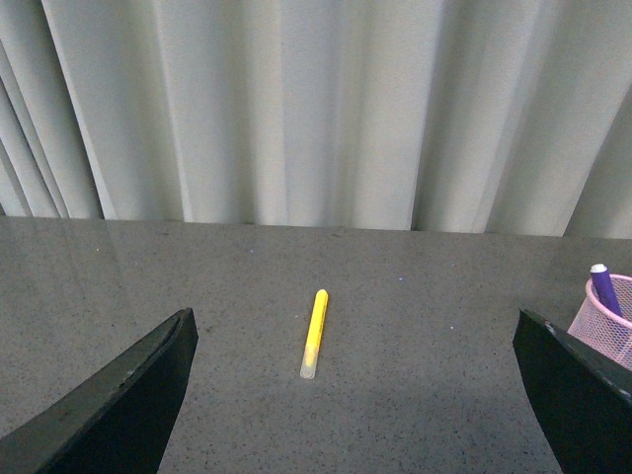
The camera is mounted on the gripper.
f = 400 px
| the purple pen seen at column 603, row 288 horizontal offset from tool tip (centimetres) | 28 to the right |
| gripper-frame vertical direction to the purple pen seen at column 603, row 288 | down |
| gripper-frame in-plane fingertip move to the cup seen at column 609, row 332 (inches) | 11 to the right / 8 down |
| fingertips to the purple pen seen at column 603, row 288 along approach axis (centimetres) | 24 |
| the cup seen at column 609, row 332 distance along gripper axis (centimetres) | 21 |
